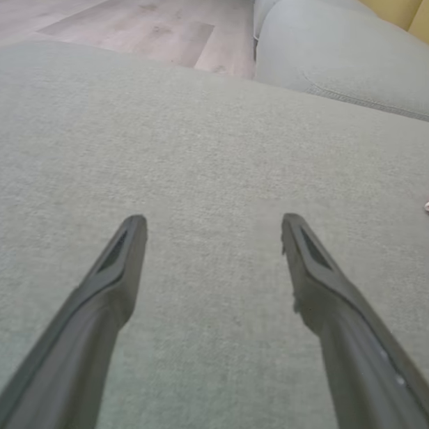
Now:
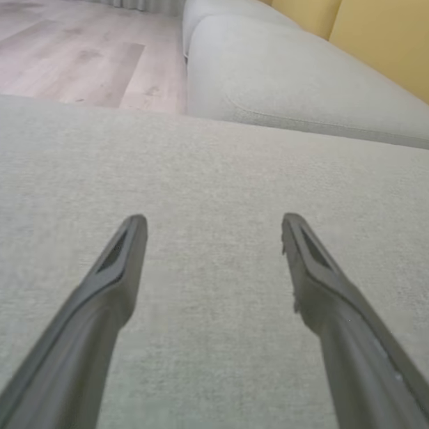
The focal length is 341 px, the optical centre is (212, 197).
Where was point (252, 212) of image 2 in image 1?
[336, 163]
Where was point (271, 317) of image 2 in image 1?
[353, 242]
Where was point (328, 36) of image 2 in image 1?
[408, 26]
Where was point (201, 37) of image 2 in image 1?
[276, 18]
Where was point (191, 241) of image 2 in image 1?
[283, 176]
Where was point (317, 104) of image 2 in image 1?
[394, 89]
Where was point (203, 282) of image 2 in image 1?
[294, 207]
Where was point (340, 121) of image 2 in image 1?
[415, 108]
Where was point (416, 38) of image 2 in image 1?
out of view
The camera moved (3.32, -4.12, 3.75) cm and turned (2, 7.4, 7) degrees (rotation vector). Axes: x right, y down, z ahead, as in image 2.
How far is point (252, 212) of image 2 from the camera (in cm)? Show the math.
In image 1: (336, 163)
Lens distortion: small
Corrected for the turn = (336, 163) rotated by (-2, -7.4, -7) degrees = (284, 164)
Shift in y = 164 - 212 = -48 px
Pixels from centre = 164 - 197 = -33 px
Depth = (focal length * move down - pixels from centre * move ahead) / shift = (341 * (-4.12) - (-33) * 3.75) / (-48) = (-1404.92 - (-123.75)) / (-48) = -1281.17 / (-48) = 26.7 cm
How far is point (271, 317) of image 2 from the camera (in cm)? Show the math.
In image 1: (353, 242)
Lens distortion: small
Corrected for the turn = (353, 242) rotated by (-2, -7.4, -7) degrees = (309, 238)
Shift in y = 238 - 317 = -79 px
Pixels from centre = 238 - 197 = 41 px
Depth = (focal length * move down - pixels from centre * move ahead) / shift = (341 * (-4.12) - 41 * 3.75) / (-79) = (-1404.92 - 153.75) / (-79) = -1558.67 / (-79) = 19.7 cm
